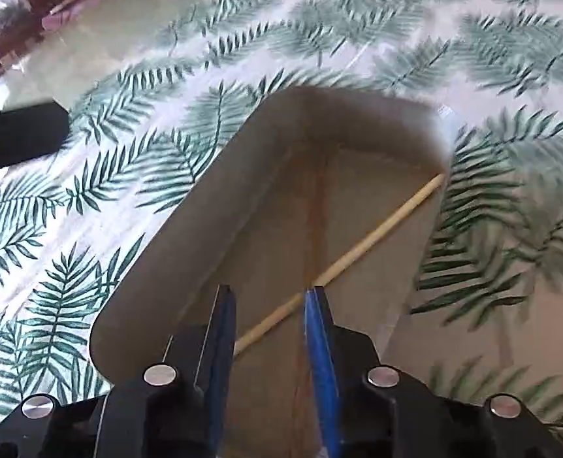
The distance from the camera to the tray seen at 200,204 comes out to 216 mm.
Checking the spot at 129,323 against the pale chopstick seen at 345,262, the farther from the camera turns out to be the pale chopstick seen at 345,262.
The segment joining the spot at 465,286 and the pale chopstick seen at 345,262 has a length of 69 mm.
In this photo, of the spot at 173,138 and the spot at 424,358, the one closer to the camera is the spot at 424,358.
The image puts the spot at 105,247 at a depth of 273 mm.
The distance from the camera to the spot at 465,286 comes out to 201 mm.
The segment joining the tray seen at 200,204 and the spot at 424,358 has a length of 142 mm.
